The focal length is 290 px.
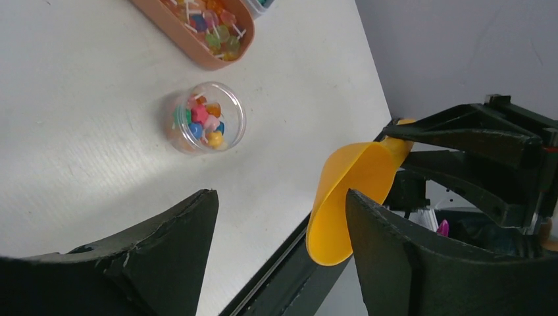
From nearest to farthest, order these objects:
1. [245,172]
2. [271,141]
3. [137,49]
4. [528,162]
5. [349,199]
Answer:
[349,199] → [528,162] → [137,49] → [245,172] → [271,141]

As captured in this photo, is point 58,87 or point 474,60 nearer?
point 58,87

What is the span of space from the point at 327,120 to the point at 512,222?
0.400m

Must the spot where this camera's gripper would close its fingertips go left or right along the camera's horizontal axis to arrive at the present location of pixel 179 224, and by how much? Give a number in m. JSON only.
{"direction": "left", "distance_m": 0.034}

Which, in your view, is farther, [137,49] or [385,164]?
[137,49]

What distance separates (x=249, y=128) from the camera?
44.1cm

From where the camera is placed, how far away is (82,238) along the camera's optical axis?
28.5 cm

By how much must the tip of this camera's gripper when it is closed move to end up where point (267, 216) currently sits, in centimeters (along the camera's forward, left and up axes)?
(30.7, 2.4, -7.0)

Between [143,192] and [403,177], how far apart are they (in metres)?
0.456

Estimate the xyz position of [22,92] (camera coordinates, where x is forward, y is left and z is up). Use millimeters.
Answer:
(259, 241, 63)

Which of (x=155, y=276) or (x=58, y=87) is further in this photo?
(x=58, y=87)

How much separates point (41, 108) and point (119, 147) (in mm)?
75

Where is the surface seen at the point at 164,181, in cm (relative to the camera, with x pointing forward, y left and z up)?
(34.6, 14.4, -2.5)

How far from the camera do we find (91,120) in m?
0.296

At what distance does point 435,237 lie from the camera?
0.084 metres

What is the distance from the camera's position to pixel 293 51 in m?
0.520

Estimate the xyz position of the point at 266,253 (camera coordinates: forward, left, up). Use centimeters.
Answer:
(45.1, 2.6, -14.6)

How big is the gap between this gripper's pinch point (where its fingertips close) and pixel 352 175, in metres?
0.091

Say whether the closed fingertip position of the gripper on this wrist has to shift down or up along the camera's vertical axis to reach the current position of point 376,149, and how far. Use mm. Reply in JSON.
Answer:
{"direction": "up", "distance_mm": 27}

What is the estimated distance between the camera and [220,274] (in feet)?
1.286

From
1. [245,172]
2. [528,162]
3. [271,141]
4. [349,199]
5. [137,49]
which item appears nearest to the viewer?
[349,199]

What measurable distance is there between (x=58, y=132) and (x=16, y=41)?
0.088m

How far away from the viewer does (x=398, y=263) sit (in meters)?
0.080

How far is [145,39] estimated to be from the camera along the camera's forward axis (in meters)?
0.339

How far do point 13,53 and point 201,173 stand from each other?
0.216 meters

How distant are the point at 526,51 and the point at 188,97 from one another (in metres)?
0.703

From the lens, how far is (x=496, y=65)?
2.107 ft
